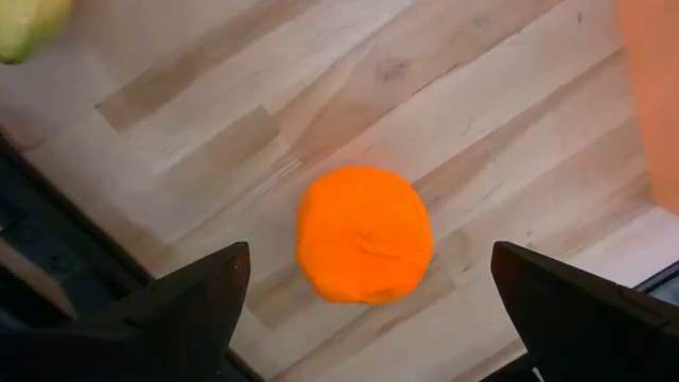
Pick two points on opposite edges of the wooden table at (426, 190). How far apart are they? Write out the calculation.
Physical size ≈ 36.7 cm
Opposite edges: (63, 190), (645, 190)
Apparent size = 645 − 63 = 582 px
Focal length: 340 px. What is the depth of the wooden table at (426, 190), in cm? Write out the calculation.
Distance = focal length × physical size ÷ apparent size = 340 × 36.7 ÷ 582 = 21.4 cm
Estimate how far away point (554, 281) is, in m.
0.080
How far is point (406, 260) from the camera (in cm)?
16.2
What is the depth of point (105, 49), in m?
0.162
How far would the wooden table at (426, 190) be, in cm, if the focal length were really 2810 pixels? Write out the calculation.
Distance = focal length × physical size ÷ apparent size = 2810 × 36.7 ÷ 582 = 177.2 cm
